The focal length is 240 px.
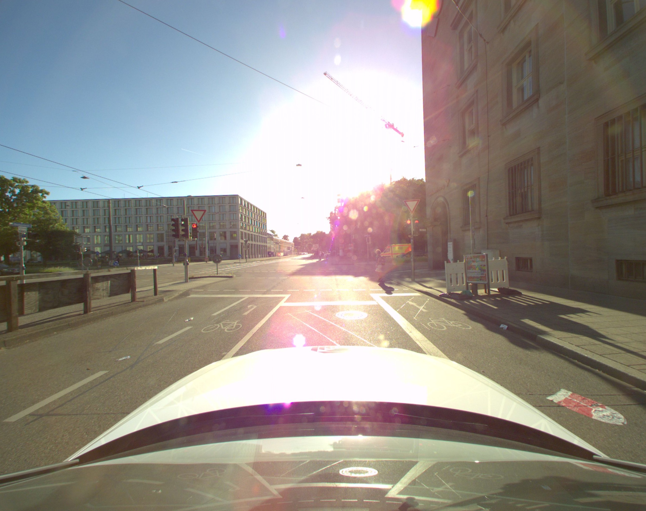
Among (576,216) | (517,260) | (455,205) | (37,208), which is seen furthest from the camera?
(37,208)

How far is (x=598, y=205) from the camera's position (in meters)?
6.58

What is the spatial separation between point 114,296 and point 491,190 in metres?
14.7

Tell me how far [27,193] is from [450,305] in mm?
68990

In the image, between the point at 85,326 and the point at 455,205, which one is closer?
the point at 85,326

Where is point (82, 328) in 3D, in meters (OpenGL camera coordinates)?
(-5.48, -1.64, -5.42)

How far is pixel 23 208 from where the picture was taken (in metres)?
42.5

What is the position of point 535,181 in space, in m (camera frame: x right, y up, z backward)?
(7.41, 2.56, -8.61)

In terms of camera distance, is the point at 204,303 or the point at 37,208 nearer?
the point at 204,303

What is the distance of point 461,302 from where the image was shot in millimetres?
6690

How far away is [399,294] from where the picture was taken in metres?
8.92

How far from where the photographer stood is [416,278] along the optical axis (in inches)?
523

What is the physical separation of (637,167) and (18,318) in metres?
14.0

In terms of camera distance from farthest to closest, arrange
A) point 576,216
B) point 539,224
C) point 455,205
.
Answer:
point 455,205, point 539,224, point 576,216

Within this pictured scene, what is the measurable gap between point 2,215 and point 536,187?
70.9 m

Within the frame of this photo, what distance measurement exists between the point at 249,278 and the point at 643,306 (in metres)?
16.0

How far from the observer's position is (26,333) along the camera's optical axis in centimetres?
458

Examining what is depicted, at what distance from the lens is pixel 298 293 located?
967 cm

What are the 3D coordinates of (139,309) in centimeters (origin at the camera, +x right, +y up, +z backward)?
(-543, -158, -699)

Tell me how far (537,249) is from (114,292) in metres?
13.8

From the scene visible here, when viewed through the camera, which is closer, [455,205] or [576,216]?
[576,216]

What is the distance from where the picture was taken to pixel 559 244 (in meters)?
7.81

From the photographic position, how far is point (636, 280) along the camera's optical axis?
6.02m
